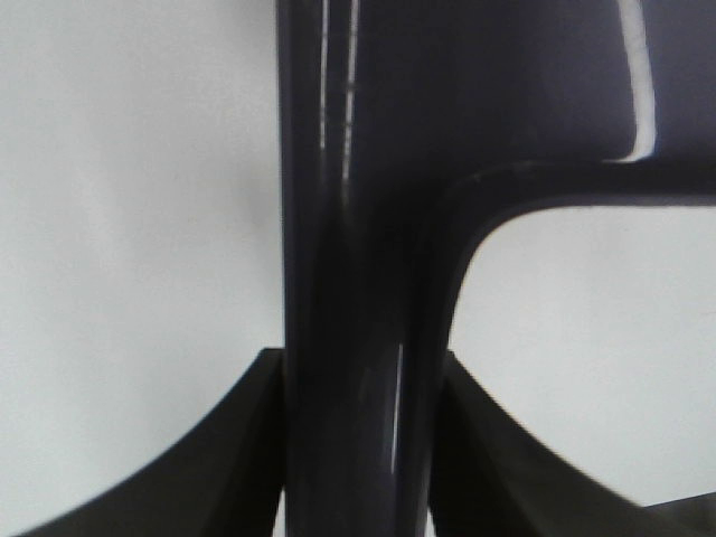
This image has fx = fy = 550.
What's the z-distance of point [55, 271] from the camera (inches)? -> 7.7 in
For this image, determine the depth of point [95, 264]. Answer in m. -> 0.197 m
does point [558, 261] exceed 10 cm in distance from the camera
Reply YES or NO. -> YES
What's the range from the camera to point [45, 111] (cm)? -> 17.8 cm
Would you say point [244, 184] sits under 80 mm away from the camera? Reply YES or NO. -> NO
